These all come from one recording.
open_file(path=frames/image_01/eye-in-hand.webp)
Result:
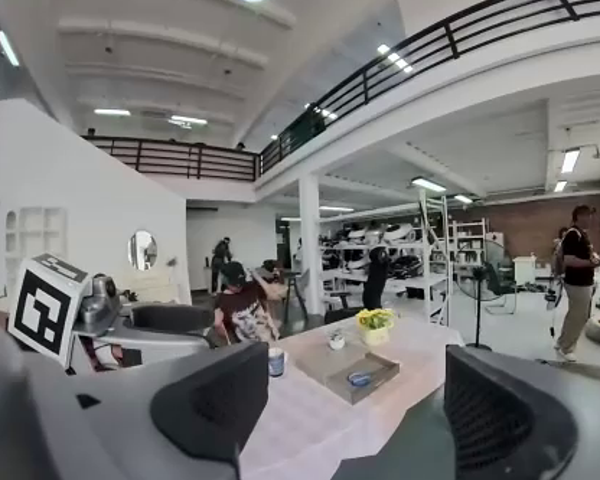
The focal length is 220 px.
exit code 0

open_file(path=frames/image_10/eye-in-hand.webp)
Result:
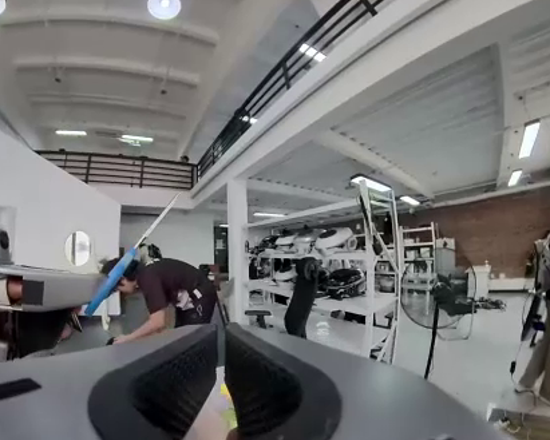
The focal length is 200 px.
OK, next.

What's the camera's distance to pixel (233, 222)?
I'd estimate 3.08 metres.
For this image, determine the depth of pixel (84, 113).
I'd say 4.64 metres.
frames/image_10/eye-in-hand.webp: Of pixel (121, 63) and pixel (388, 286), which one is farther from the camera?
I think pixel (388, 286).
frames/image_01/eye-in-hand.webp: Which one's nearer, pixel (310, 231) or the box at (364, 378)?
It looks like the box at (364, 378) is nearer.
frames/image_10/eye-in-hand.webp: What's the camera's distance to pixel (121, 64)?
Around 3.62 metres.
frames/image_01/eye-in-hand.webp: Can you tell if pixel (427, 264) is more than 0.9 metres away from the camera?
Yes
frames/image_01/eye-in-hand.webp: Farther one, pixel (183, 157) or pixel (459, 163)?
That would be pixel (183, 157).
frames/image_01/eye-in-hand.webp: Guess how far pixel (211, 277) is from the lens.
Roughly 5.93 metres from the viewpoint.
